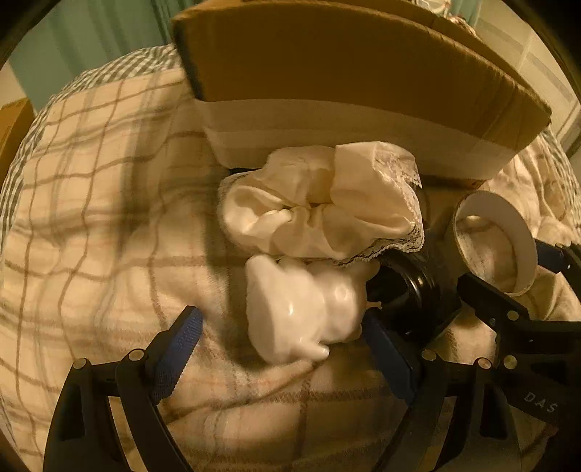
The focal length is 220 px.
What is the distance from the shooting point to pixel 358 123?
0.094 metres

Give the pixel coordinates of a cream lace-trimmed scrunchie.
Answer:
(320,203)

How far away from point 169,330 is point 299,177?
90 millimetres

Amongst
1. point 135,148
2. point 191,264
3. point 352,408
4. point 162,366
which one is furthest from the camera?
point 135,148

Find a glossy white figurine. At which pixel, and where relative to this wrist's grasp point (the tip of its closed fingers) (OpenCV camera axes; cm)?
[301, 312], offset (0.8, -0.8, -4.1)

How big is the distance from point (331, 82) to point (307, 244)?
73 millimetres

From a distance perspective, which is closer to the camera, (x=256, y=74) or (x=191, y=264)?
(x=256, y=74)

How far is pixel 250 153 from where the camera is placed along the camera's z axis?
0.394ft

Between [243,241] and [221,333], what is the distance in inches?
2.00

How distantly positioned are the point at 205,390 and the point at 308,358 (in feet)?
0.190

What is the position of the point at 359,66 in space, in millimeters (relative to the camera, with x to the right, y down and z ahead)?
(31, -73, 64)

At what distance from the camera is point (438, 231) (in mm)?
128

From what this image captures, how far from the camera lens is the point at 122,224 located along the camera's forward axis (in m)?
0.142

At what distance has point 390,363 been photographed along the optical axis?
0.073m

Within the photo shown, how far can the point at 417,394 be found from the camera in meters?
0.051

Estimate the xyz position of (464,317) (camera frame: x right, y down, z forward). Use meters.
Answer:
(0.118, 0.046, 0.104)

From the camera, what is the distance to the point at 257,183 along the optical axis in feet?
0.349

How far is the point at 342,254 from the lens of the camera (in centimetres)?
9.3

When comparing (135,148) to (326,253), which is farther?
(135,148)
